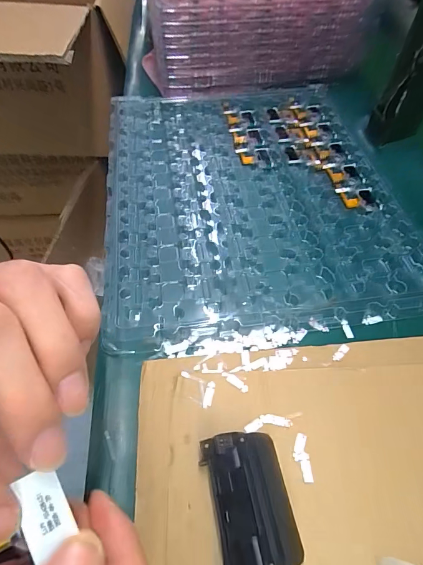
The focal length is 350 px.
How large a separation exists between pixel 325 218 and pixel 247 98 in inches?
9.66

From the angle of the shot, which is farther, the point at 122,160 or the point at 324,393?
the point at 122,160

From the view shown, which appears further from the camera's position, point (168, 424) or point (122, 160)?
point (122, 160)

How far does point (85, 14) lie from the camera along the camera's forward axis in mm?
515

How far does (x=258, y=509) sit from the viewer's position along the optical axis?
18.8 centimetres

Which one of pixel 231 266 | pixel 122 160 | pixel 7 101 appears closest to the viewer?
pixel 231 266

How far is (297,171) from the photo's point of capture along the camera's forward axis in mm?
408

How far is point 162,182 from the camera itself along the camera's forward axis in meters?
0.394

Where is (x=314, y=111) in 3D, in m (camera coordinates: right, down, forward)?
(0.142, -0.234, 0.482)

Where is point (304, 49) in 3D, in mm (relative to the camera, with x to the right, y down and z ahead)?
(132, -327, 496)

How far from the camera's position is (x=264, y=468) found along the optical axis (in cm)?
20.4

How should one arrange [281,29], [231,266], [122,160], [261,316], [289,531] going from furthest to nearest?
[281,29] → [122,160] → [231,266] → [261,316] → [289,531]

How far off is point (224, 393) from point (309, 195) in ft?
0.794

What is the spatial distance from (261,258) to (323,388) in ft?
0.431

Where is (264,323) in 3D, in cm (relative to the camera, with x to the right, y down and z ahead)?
(4.4, 3.4, 28.6)

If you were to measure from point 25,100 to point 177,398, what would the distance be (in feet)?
2.123

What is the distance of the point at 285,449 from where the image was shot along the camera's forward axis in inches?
8.76

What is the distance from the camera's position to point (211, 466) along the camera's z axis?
203 millimetres

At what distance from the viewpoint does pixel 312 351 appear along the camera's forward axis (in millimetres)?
272

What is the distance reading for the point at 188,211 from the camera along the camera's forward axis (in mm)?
366

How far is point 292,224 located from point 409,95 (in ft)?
0.684

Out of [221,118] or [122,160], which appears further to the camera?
[221,118]
